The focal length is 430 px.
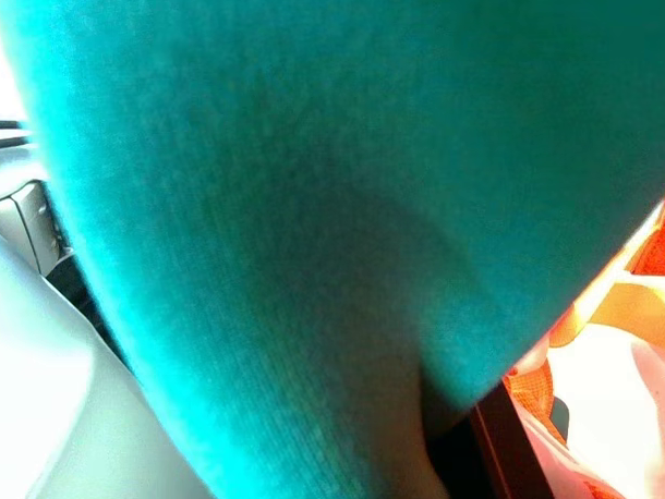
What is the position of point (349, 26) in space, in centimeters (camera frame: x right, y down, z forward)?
(0.2, -2.6, 5.0)

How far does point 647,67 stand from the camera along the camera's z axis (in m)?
0.060

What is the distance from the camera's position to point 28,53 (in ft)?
0.144

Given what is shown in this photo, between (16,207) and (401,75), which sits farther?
(16,207)

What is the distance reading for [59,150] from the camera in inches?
1.90

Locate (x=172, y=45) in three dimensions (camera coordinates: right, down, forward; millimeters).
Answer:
(-17, -22, 47)

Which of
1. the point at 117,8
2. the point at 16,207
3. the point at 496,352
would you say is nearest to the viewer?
the point at 117,8

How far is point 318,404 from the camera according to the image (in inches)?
2.22

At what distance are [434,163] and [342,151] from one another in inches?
0.51

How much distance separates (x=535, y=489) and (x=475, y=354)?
0.069 feet

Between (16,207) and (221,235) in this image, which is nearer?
(221,235)

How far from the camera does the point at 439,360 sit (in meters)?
0.063

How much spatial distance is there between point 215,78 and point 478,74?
0.033m

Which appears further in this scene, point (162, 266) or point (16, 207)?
point (16, 207)

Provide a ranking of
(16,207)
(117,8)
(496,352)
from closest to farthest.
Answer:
(117,8), (496,352), (16,207)

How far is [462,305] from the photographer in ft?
0.204

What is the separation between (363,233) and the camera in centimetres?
5.8

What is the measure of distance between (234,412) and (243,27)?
4.6cm

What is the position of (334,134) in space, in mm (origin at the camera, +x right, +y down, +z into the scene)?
(0, -14, 54)

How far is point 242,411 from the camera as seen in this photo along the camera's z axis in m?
0.055

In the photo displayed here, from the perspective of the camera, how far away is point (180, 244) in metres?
0.051
